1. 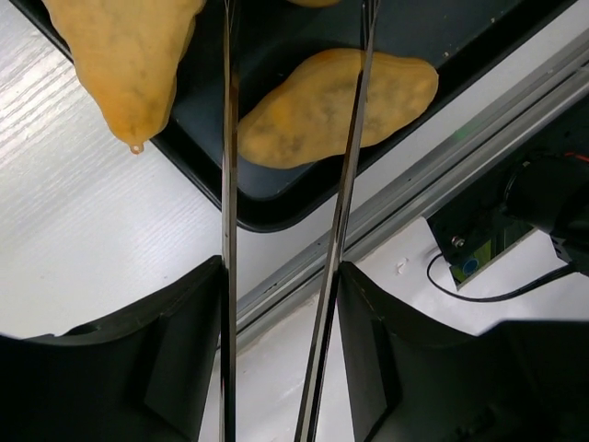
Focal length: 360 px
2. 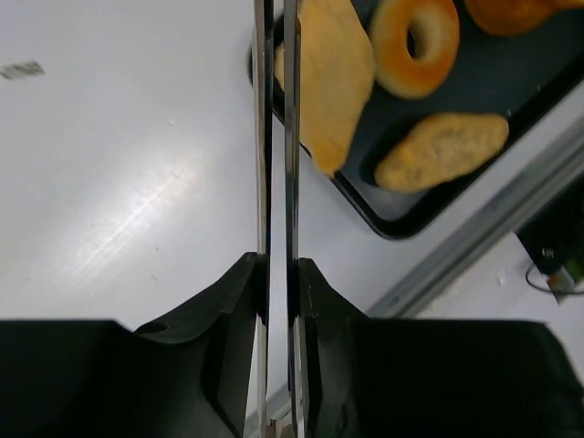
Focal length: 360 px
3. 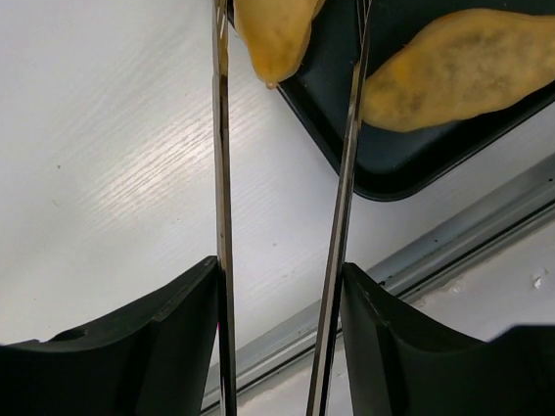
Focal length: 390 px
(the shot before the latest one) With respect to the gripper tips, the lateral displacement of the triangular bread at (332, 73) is 3.7 centimeters to the right.
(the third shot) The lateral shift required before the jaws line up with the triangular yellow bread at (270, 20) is 0.8 centimeters to the left.
